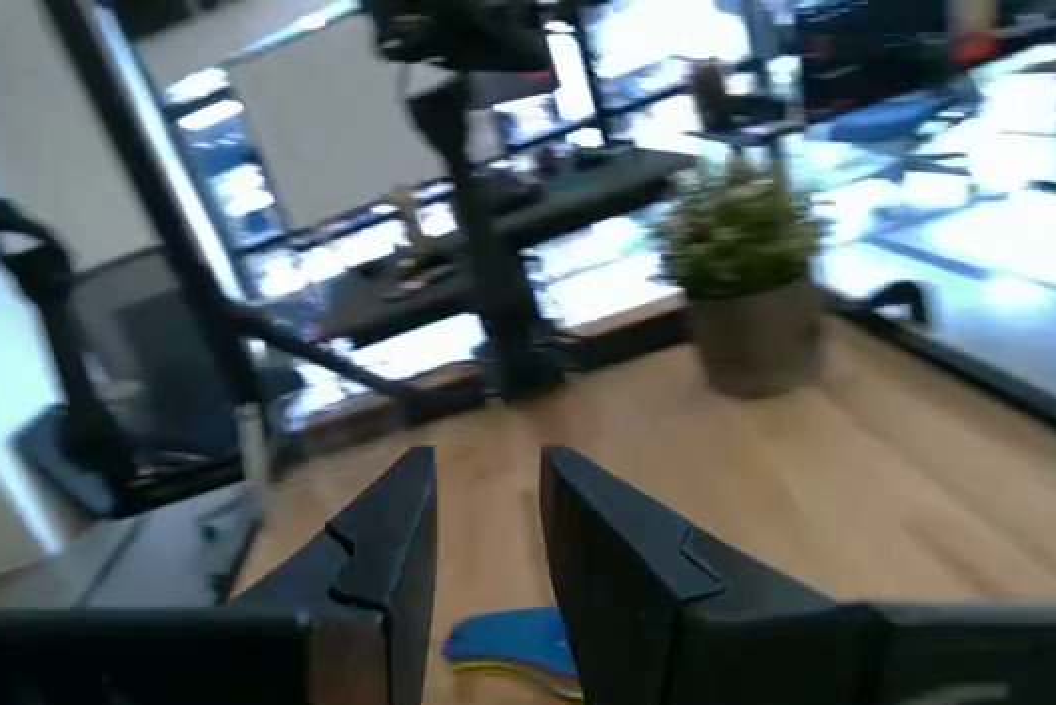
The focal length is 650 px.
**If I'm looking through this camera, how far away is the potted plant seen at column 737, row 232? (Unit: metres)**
roughly 0.592 metres

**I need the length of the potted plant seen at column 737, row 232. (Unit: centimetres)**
roughly 23.0 centimetres

